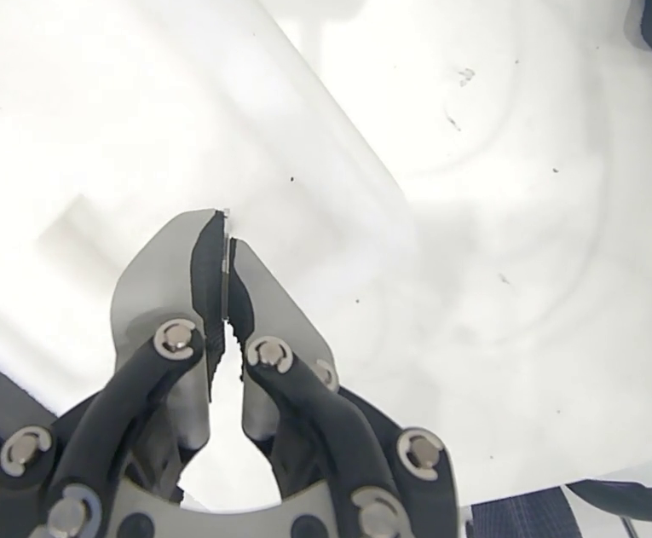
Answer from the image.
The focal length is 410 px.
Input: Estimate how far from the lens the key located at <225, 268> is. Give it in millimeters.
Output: 122 millimeters
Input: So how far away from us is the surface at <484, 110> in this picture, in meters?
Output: 0.155 meters
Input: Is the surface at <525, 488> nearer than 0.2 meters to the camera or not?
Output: Nope
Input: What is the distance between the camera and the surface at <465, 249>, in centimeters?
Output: 18.6 centimeters
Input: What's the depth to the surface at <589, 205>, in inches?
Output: 6.9 inches
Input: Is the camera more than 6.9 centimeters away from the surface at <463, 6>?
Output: Yep
